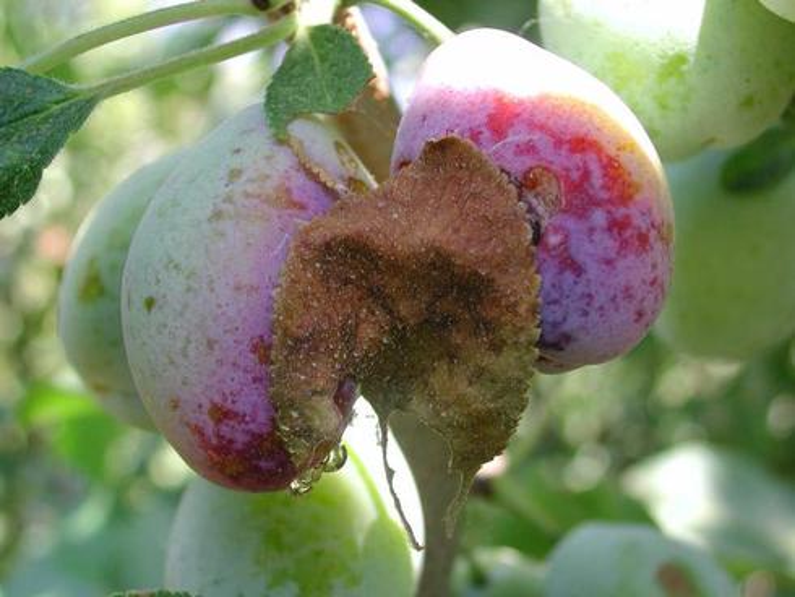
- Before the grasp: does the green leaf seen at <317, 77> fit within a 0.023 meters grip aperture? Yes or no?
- Yes
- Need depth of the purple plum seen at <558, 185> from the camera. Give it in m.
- The camera is 0.228 meters from the purple plum seen at <558, 185>.
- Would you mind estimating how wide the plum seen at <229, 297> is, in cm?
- I'd estimate 3.1 centimeters.
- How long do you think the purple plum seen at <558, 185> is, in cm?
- Estimated 4.2 centimeters.
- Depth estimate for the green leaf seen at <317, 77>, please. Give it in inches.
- Approximately 10.2 inches.
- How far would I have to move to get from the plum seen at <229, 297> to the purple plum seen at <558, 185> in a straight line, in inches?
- Roughly 1.7 inches.
